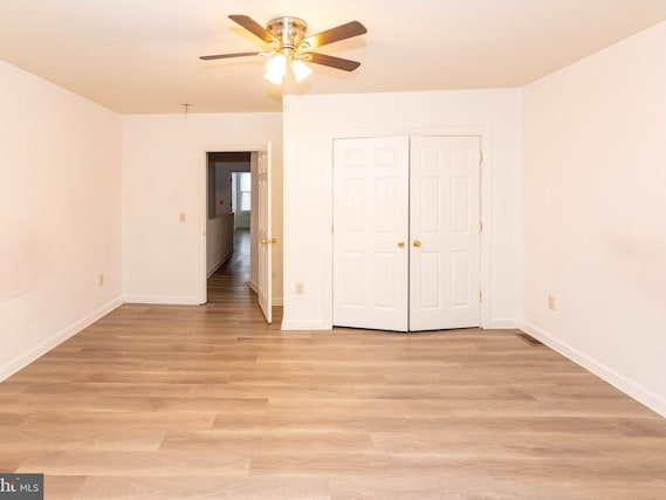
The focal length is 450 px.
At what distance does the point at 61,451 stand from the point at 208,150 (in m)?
4.15

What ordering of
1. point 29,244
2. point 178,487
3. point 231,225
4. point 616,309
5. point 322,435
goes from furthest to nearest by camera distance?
point 231,225 > point 29,244 > point 616,309 > point 322,435 > point 178,487

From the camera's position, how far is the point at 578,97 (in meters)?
3.68

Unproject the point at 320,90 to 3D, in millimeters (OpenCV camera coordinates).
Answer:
(-125, -1558, 4439)

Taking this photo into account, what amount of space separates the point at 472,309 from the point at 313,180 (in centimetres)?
214

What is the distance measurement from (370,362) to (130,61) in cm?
308

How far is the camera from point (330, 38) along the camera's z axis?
2.45 metres

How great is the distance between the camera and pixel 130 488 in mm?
2122

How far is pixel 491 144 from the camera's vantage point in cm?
462

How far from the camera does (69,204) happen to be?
452 cm

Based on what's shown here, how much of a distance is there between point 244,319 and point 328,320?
1.07 m

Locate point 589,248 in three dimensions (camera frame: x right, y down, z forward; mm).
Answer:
(2032, -9, 3577)

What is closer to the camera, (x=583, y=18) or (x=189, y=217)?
(x=583, y=18)

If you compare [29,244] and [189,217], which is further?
[189,217]

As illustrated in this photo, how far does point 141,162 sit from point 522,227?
4661 millimetres

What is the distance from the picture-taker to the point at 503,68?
12.6ft

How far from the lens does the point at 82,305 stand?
482 centimetres

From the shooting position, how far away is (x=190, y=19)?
273cm

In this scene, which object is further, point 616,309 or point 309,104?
point 309,104

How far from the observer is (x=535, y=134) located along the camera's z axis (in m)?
4.37

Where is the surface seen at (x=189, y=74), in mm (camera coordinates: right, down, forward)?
(-1234, -1506, 3902)

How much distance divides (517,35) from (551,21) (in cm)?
27

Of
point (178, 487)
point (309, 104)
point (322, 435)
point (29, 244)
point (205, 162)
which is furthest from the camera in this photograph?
point (205, 162)
